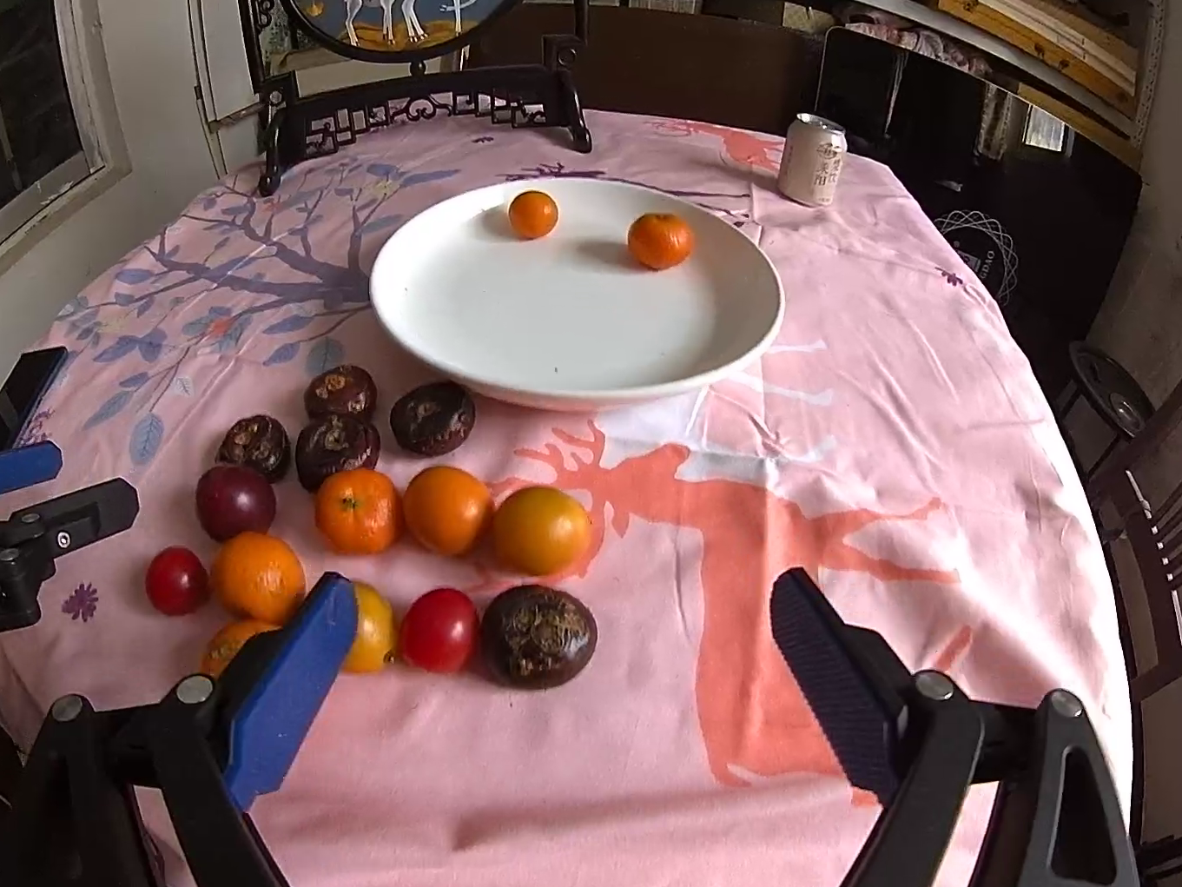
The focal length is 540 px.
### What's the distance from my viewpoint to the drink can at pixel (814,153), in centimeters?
43.8 centimeters

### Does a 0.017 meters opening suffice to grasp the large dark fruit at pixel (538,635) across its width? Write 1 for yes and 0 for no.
0

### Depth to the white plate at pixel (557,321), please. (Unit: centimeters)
31.7 centimeters

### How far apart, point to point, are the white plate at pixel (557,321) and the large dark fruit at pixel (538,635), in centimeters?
19.6 centimeters

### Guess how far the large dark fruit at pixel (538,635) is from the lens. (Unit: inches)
6.9 inches

